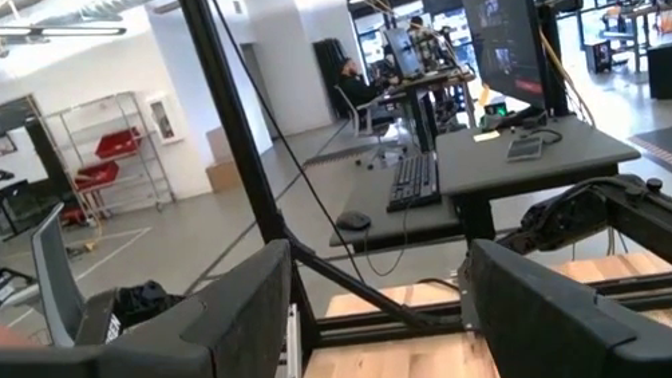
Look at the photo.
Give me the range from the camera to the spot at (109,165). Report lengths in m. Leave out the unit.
5.48

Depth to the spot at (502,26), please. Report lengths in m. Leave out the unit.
1.07

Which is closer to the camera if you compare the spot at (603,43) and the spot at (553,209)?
spot at (553,209)

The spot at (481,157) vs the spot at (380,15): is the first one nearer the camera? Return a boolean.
True

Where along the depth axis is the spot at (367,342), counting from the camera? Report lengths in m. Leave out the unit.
0.83

